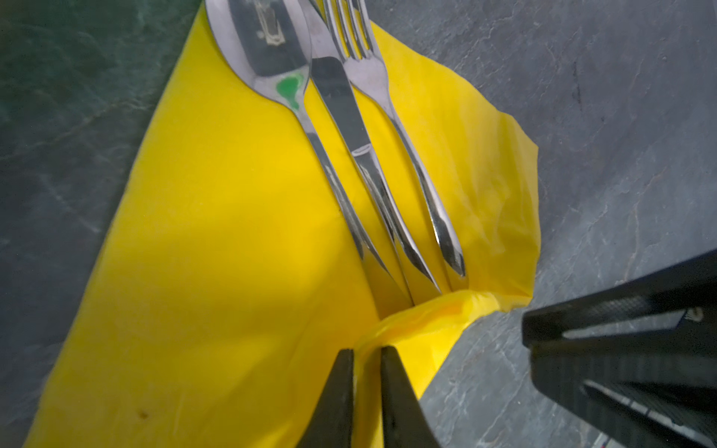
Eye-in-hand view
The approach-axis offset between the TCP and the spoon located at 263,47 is 54 mm.
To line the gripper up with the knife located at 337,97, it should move 10 mm to the left and 83 mm up.
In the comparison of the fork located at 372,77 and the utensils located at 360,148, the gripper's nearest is the utensils.
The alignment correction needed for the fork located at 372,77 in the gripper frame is 6 mm to the right and 91 mm up.
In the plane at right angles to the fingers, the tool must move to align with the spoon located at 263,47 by 37 mm to the left and 100 mm up.
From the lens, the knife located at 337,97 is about 114 mm away.
